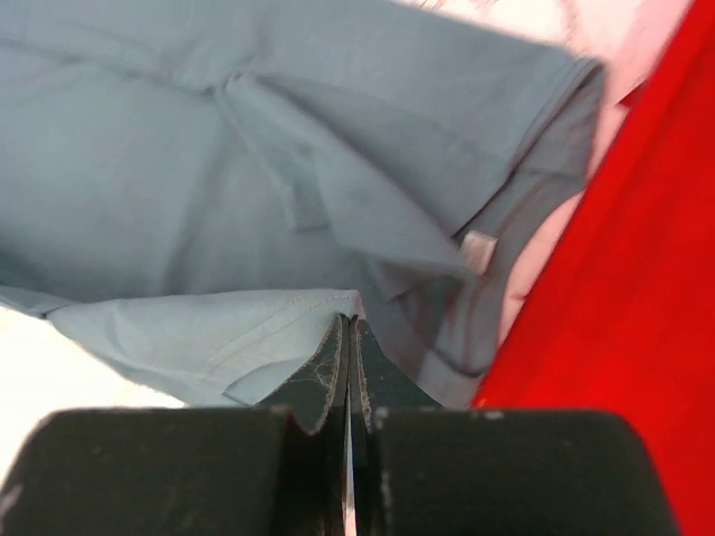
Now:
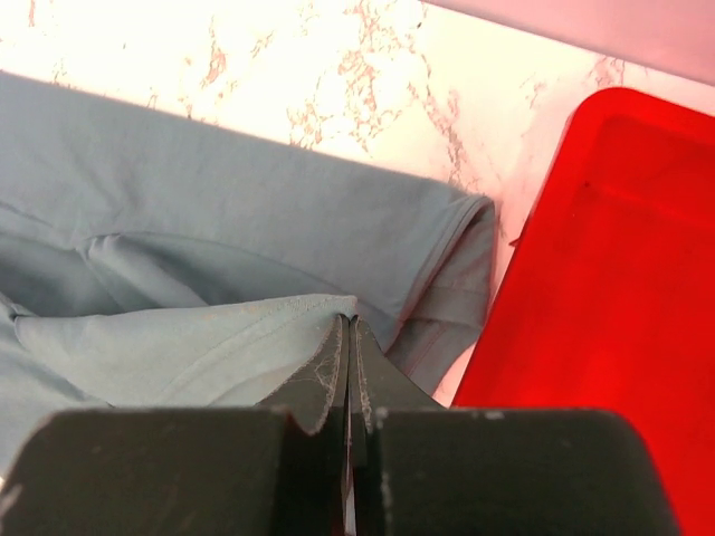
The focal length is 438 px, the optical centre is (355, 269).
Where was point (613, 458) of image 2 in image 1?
on the gripper
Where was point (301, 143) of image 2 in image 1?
[423, 6]
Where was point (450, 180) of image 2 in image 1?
[564, 46]
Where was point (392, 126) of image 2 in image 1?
out of view
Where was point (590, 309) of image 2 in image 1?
[683, 169]
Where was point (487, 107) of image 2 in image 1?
out of view
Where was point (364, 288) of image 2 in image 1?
[476, 138]
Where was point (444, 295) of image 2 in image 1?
[550, 147]
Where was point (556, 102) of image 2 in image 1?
out of view
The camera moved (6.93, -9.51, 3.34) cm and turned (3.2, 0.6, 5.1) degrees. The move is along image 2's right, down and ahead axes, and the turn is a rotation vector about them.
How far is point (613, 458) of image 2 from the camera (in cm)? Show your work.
Same point in image 1: it moves with the camera, so can't triangulate
Estimated depth ≈ 3.1 cm
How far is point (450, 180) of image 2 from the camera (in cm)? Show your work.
Same point in image 1: (564, 46)
Lens distortion: small
With the camera's turn undone = (564, 46) rotated by (-3.2, -0.6, -5.1) degrees = (534, 60)
Parallax in y = 60 − 180 = -120 px
Pixels from centre = 60 − 269 = -209 px
Depth = (focal length × move down − pixels from centre × move ahead) ÷ parallax = (438 × (-9.51) − (-209) × 3.34) ÷ (-120) = (-4165.38 − (-698.06)) ÷ (-120) = -3467.32 ÷ (-120) = 28.9 cm
